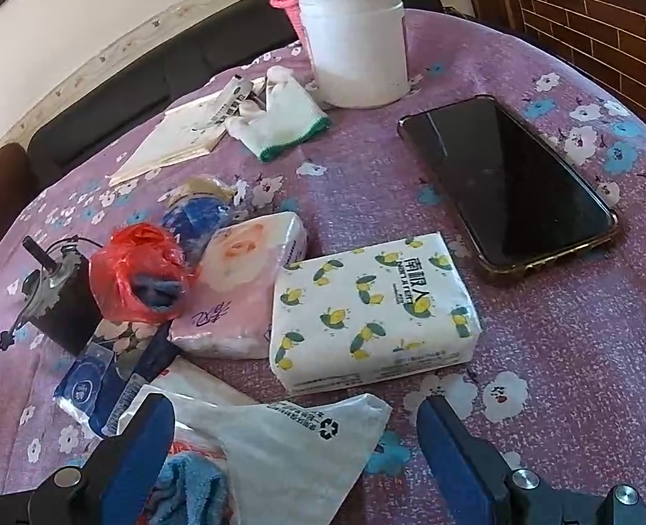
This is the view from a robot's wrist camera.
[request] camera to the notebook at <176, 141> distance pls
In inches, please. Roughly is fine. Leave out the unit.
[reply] 17
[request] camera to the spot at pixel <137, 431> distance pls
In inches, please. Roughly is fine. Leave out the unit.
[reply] 3
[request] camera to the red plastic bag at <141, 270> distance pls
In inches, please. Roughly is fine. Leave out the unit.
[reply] 7
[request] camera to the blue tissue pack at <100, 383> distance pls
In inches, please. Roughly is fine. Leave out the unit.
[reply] 6
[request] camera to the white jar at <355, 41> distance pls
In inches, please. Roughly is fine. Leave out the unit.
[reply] 10
